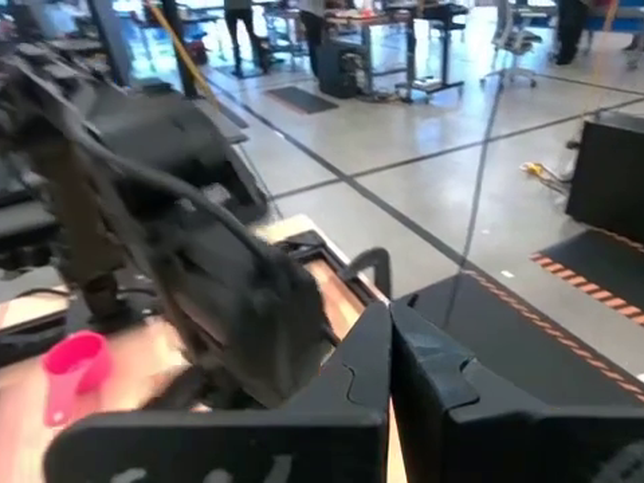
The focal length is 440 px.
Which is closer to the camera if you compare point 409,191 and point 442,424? Point 442,424, by the look of it.
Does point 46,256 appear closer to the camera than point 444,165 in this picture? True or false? True.
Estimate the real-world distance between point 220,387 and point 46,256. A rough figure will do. 0.8 metres
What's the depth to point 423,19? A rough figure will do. That's 4.3 metres.
